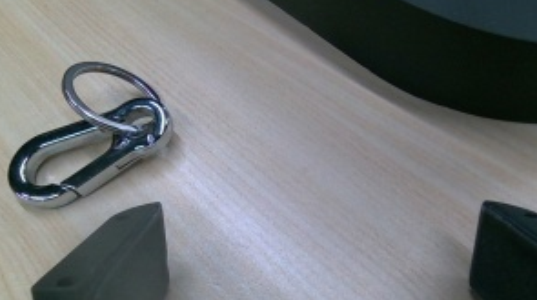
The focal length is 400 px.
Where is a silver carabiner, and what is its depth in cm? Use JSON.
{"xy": [139, 142], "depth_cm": 11.6}
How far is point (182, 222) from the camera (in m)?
0.111
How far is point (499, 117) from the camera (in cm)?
12.6
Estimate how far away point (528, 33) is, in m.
0.145
